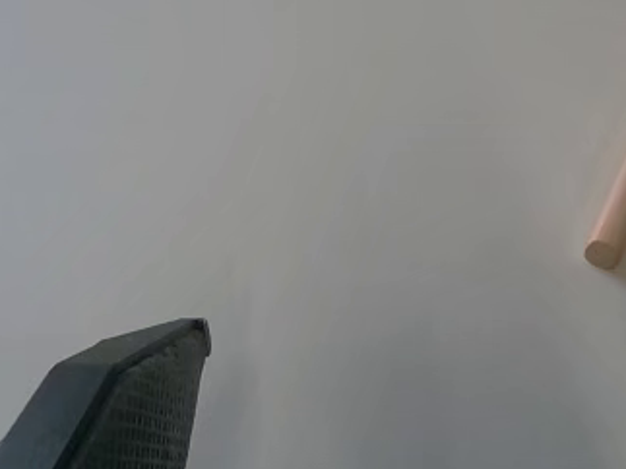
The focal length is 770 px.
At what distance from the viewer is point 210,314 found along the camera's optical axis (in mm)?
135

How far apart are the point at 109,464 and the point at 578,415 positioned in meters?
0.08

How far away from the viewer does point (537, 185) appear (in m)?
0.16

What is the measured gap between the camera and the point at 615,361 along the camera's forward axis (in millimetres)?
133

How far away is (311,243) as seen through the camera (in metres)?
0.15

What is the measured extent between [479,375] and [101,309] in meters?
0.07

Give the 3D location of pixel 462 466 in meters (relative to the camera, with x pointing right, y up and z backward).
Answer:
(0.023, -0.037, -0.118)

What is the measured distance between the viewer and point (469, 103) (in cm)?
17.6

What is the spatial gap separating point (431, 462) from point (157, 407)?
2.00 inches

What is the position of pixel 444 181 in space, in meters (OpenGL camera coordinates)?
(0.027, 0.011, -0.160)

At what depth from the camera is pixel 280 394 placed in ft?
0.41

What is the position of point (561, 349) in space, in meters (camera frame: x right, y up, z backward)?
(0.044, -0.021, -0.134)

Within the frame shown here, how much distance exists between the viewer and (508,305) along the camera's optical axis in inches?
5.52

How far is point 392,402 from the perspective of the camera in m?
0.12

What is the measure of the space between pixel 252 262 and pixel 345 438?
1.54 inches

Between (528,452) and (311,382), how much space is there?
0.04 m

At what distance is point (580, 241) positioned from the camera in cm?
15.2
